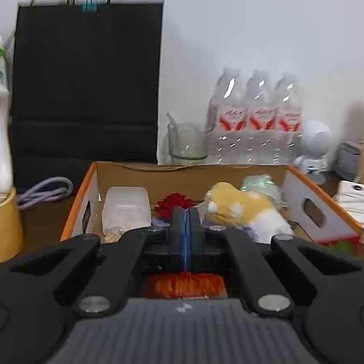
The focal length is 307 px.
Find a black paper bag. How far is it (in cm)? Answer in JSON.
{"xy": [86, 81], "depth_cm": 46.0}
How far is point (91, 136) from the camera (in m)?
0.48
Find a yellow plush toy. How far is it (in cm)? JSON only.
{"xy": [238, 203], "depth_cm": 38.6}
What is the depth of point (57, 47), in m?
0.44
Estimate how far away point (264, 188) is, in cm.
45.4
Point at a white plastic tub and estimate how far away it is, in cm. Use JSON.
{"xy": [126, 207], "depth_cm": 38.9}
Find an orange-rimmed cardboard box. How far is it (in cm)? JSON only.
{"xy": [306, 188], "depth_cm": 44.1}
